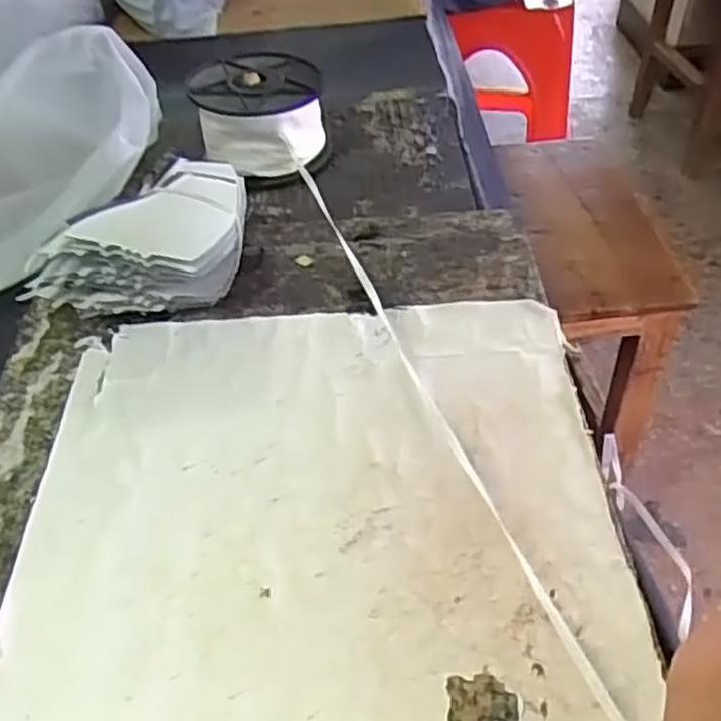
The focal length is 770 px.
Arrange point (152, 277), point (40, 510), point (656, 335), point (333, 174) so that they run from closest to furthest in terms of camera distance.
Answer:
point (40, 510) < point (152, 277) < point (333, 174) < point (656, 335)

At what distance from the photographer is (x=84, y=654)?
11.72 inches

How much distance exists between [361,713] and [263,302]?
0.23m

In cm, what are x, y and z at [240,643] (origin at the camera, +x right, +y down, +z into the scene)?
(-4.6, 10.9, 29.8)

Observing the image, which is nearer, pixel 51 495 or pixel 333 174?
pixel 51 495

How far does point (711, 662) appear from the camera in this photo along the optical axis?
205 millimetres

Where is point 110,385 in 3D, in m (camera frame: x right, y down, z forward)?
(-0.129, 0.013, 0.396)

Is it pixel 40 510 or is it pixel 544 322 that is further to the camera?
pixel 544 322

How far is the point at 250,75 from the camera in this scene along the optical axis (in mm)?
532

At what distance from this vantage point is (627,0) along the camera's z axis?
96.09 inches

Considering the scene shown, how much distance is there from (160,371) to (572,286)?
1.786 ft

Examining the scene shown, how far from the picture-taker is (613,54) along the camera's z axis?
2.43 m

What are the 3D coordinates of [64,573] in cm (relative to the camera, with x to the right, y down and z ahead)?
(-12.3, 8.9, 32.2)

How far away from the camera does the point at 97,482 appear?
35.3 centimetres

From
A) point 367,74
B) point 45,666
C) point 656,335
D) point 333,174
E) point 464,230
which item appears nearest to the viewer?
point 45,666

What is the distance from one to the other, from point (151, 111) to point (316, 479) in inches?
11.04

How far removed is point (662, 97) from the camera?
2069 mm

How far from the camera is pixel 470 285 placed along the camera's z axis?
0.45m

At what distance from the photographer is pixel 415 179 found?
1.768ft

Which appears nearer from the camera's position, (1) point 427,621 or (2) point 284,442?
(1) point 427,621

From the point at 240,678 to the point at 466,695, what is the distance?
0.08 metres

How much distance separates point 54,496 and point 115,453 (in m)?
0.03

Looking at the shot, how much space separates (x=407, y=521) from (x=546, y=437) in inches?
3.14
